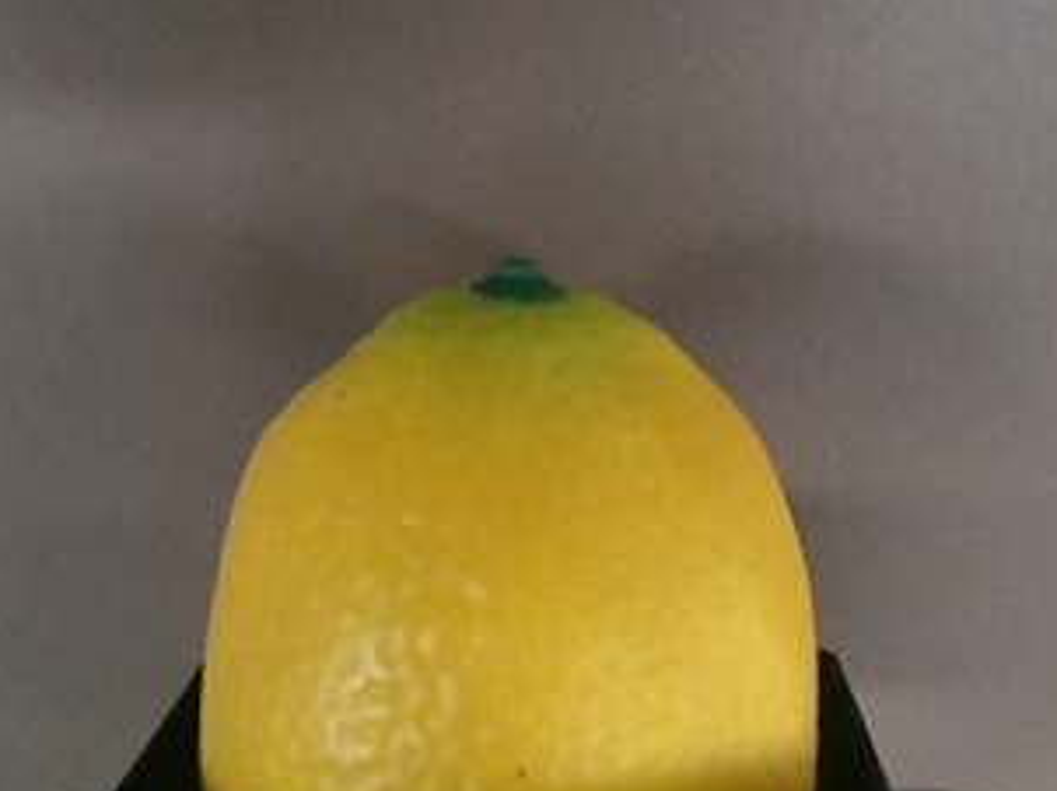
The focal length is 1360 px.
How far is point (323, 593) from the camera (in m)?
0.12
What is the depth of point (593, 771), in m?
0.11
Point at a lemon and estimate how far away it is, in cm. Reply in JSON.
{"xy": [509, 687], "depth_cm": 11.2}
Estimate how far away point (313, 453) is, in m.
0.13
